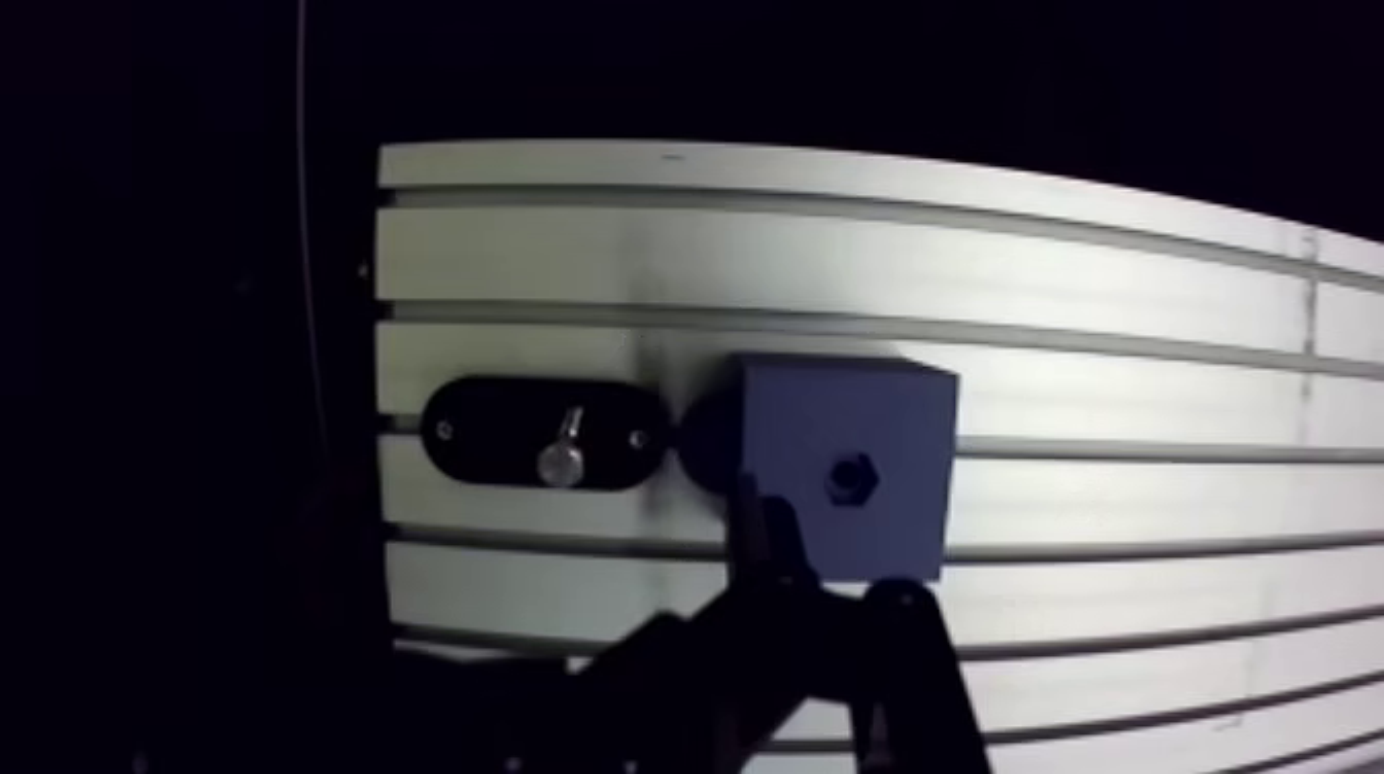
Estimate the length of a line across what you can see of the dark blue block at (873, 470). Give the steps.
Real size ≈ 7.3 cm
Edges: (742, 465), (950, 473)
Apparent size = √((950 - 742)² + (473 - 465)²) = 208 px
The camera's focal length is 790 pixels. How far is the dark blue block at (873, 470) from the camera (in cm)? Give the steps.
Distance = focal length · real size / apparent size = 790 · 7.3 / 208 = 27.7 cm
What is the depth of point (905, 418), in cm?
26.0
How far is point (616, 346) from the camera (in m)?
0.328
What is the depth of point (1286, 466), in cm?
33.2
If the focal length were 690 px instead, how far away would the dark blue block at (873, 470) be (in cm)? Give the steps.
Distance = focal length · real size / apparent size = 690 · 7.3 / 208 = 24.2 cm
